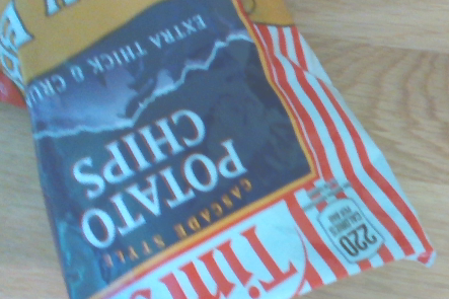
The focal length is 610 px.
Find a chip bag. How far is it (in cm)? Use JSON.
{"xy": [215, 182], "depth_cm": 17.8}
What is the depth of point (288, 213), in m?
0.180
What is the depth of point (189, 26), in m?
0.185
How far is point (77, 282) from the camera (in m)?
0.176
